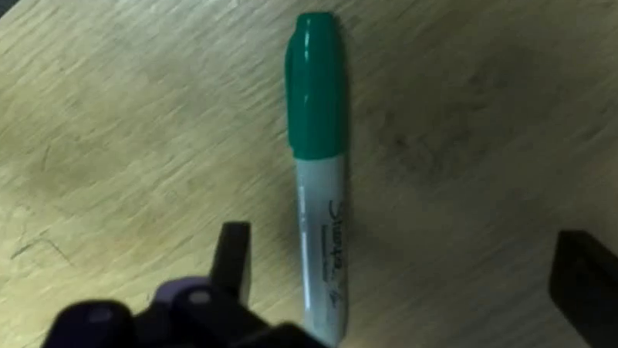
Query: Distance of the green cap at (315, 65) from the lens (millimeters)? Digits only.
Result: 203
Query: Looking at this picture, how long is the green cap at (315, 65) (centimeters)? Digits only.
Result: 5.2
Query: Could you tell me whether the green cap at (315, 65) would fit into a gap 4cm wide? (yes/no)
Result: yes
